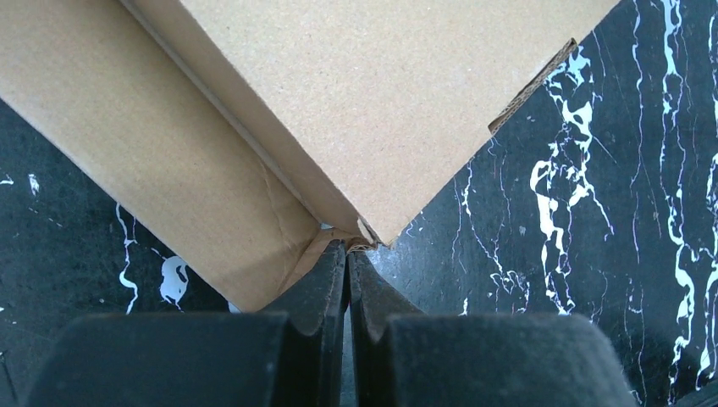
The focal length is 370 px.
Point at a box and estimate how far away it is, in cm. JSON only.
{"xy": [93, 84], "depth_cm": 12.0}
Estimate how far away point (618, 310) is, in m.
0.271
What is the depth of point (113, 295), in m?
0.152
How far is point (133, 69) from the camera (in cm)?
12.4
